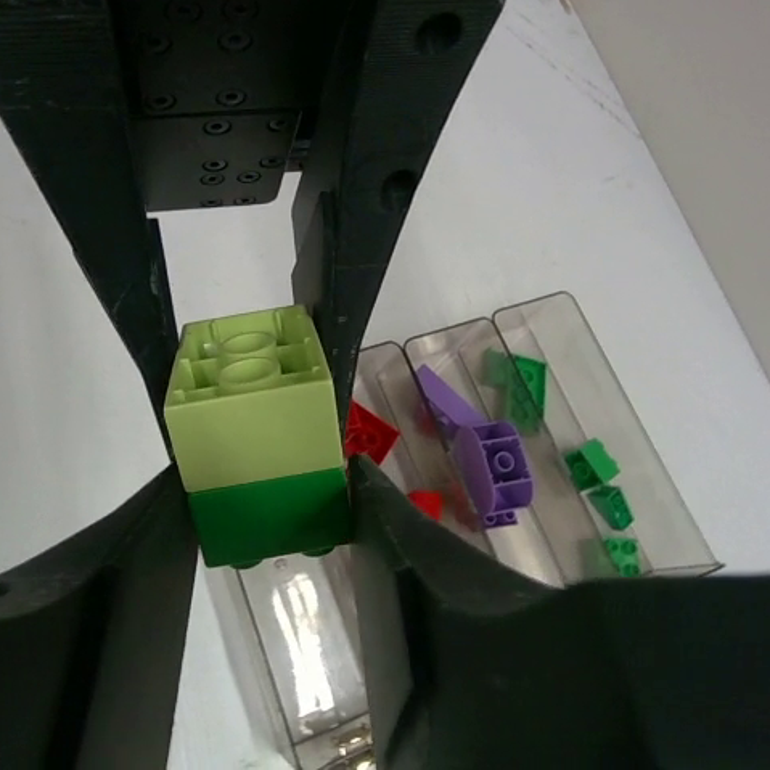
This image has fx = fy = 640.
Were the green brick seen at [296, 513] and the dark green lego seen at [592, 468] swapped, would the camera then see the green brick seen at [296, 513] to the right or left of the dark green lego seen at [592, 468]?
right
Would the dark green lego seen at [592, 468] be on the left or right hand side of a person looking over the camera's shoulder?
right
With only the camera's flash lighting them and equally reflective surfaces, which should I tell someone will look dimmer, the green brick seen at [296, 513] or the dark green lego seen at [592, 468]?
the dark green lego
